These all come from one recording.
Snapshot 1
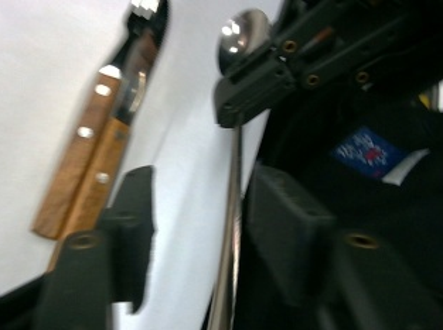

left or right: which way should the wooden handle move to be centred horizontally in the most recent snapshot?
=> right
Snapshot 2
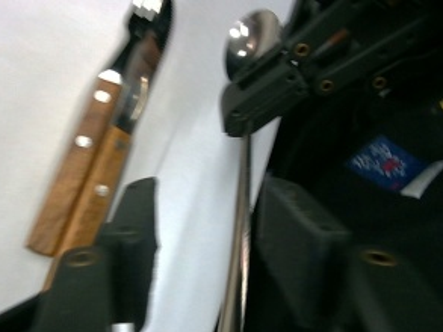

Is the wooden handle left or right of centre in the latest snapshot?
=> left
